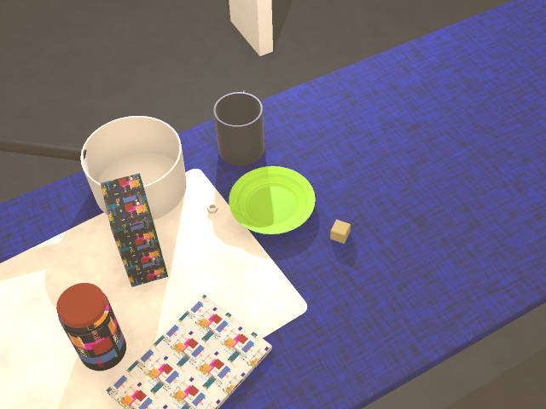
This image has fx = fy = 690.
Please tell me the depth of the spot at pixel (332, 234) as seen from the camera. [centimetres]
About 117.2 centimetres.
Which of the jar @ (91, 326) or the cube @ (339, 231) is the shorter distance from the camera?
The jar.
Length of the straight line joining the pot @ (120, 158) and the plate @ (271, 200)? [centimetres]
About 30.0 centimetres.
dist the jar @ (91, 326) to the cube @ (339, 231)? [centimetres]
About 43.5 centimetres.
Estimate the camera's range to the spot at pixel (21, 344). [centimetres]
About 107.8 centimetres.
